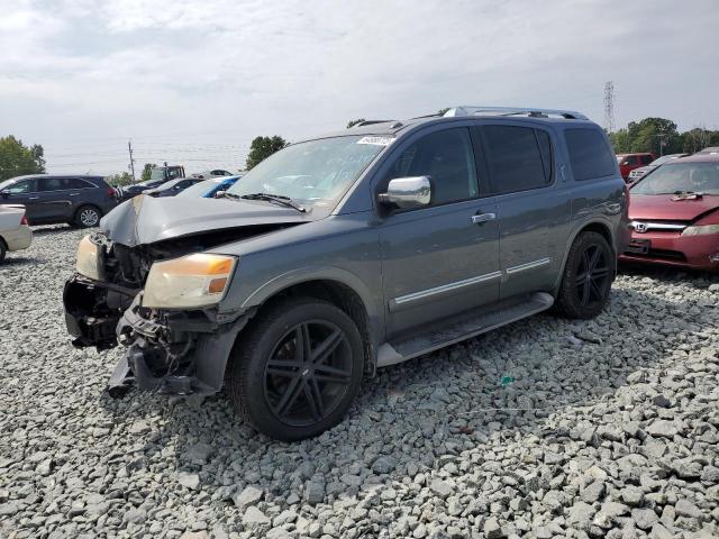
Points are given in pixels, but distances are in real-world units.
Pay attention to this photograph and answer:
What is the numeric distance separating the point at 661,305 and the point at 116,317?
192 inches

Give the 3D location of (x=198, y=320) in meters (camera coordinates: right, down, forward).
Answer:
(-0.83, 0.26, 2.76)

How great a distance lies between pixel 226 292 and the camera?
271 centimetres

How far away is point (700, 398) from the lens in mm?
3289

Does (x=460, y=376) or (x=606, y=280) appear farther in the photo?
(x=606, y=280)

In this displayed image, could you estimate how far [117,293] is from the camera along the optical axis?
3.49 metres

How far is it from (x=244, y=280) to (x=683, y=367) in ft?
10.3

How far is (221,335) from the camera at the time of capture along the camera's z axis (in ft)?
9.11

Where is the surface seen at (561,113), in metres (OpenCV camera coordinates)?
(1.95, -1.51, 5.18)

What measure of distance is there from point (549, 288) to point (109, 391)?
3.47 m

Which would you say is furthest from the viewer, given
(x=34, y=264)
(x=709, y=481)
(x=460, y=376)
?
(x=34, y=264)

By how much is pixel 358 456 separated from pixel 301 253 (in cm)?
116

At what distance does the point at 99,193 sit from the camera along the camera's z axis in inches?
652

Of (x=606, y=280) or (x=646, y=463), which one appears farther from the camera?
(x=606, y=280)

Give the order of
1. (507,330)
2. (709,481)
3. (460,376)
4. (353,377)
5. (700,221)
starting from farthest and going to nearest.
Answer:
(700,221), (507,330), (460,376), (353,377), (709,481)

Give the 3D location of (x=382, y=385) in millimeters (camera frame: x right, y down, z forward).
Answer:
(162, 820, 3771)

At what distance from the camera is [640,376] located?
12.1 feet

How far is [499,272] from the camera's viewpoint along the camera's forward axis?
13.2 ft

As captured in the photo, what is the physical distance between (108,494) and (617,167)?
16.5 feet

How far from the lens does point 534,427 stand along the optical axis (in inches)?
123

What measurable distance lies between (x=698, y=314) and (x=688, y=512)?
3202 millimetres

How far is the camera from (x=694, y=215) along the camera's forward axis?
6.03 metres
